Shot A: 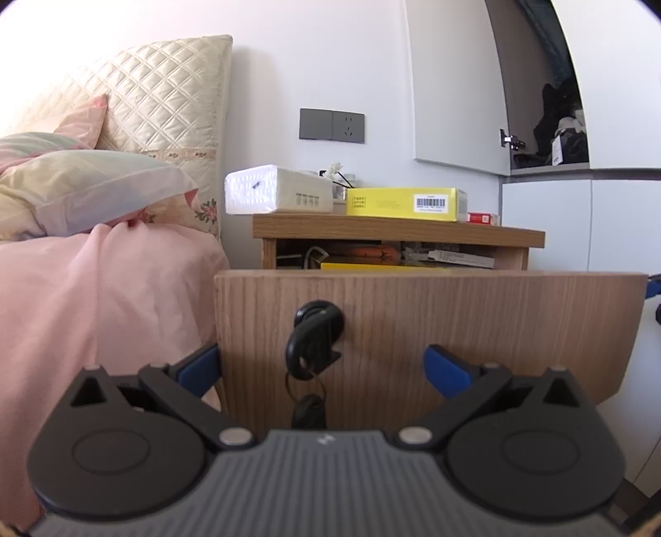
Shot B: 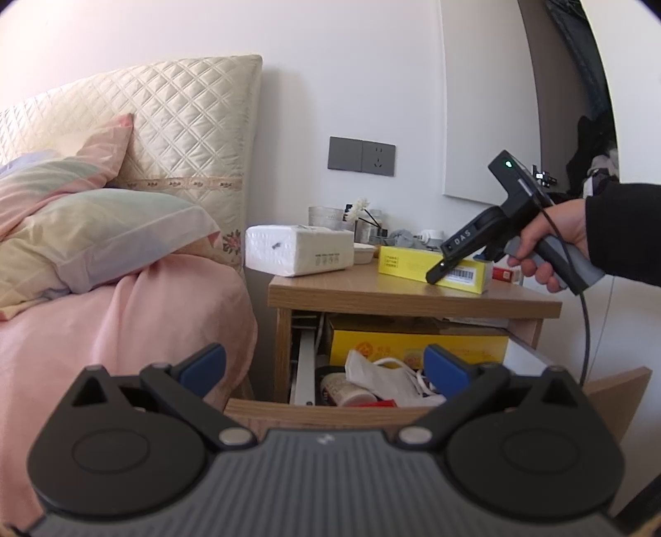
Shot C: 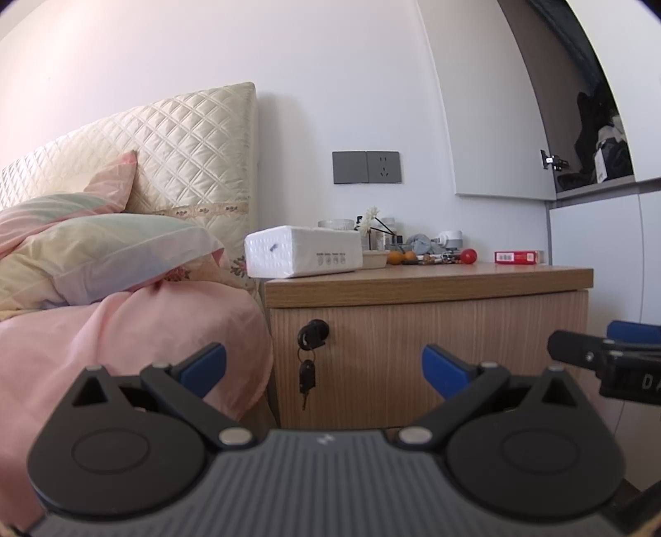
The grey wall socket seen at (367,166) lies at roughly 71.9cm from the camera.
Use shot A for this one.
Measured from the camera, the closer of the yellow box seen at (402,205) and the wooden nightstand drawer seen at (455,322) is the wooden nightstand drawer.
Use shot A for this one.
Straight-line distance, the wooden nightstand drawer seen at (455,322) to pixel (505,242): 27.1cm.
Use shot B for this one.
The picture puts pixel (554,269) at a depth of 26.3cm.
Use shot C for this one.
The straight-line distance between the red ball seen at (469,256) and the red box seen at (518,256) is 9.6cm.
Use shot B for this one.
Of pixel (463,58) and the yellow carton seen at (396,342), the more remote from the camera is pixel (463,58).
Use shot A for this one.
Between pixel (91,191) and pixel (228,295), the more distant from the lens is pixel (91,191).
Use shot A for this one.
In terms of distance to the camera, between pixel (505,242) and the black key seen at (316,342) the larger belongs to pixel (505,242).
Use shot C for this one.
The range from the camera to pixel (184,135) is 58.4cm.
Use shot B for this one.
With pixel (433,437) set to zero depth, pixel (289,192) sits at 66.5cm.
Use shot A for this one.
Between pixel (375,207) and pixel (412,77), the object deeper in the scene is pixel (412,77).
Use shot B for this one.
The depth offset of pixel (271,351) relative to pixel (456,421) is 66.0cm.
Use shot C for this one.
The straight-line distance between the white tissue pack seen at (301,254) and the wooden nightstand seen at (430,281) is 13.8cm.
